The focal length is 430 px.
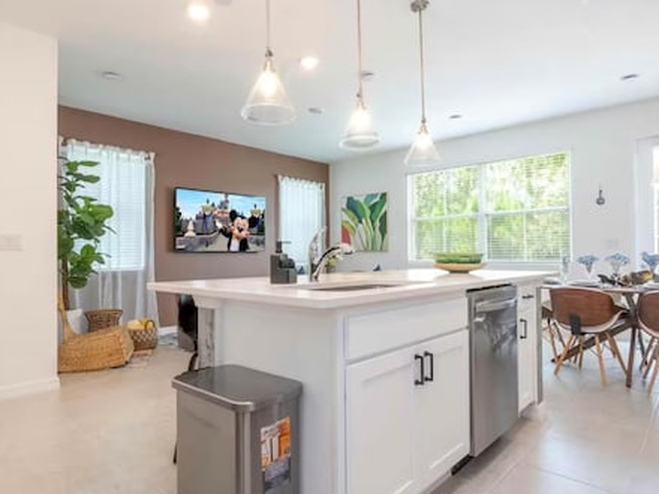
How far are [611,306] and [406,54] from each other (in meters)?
2.35

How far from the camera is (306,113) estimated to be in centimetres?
125

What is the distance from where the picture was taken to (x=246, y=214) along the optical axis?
153 inches

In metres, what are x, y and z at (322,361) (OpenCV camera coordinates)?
(-0.02, 0.36, 1.35)

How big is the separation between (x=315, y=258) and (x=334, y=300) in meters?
0.86

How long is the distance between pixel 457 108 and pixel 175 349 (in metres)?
3.65

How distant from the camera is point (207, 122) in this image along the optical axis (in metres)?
2.20

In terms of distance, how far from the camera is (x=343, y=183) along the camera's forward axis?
14.0 feet

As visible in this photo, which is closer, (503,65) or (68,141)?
(503,65)

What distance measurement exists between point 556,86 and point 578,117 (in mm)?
1449

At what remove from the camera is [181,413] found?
1.42 meters

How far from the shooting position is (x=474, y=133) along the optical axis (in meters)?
5.57

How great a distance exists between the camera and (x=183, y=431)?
141 cm

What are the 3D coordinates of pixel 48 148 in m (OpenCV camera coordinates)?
(-1.92, -0.67, 2.85)

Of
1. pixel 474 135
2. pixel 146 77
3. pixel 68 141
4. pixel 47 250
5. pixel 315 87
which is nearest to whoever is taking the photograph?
pixel 315 87

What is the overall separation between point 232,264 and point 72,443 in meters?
3.50

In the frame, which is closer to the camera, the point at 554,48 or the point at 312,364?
the point at 312,364

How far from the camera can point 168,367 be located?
365 centimetres

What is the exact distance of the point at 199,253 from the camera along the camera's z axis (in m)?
5.30

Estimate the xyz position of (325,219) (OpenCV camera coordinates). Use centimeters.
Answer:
(-4, -23, 359)

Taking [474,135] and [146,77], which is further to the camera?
[474,135]

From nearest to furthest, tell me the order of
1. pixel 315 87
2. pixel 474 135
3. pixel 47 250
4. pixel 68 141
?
pixel 315 87 → pixel 47 250 → pixel 68 141 → pixel 474 135

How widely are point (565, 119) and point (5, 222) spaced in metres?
5.52
